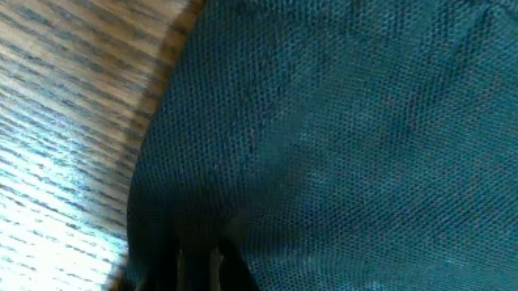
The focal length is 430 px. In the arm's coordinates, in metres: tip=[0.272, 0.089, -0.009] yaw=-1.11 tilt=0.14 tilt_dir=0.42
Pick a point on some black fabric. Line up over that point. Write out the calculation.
Black fabric: at (379, 108)
Spot straight below the gripper: (193, 248)
Offset right in the picture ≈ 0.039 m
Offset up in the picture ≈ 0.034 m
Picture right, in the arm's axes = (cos(yaw), sin(yaw)) = (cos(-1.11), sin(-1.11)) = (0.445, -0.896)
Picture up, in the arm's axes = (-sin(yaw), cos(yaw)) = (0.896, 0.445)
Move = offset right * picture right + offset up * picture up = 0.039 * (0.445, -0.896) + 0.034 * (0.896, 0.445) = (0.048, -0.020) m
Target = tip + move = (0.272, 0.089) + (0.048, -0.020) = (0.320, 0.069) m
Distance to move = sqrt(0.048^2 + (-0.020)^2) = 0.052 m
Lined up before moving (within 0.02 m)? 0.052 >= 0.02, so no
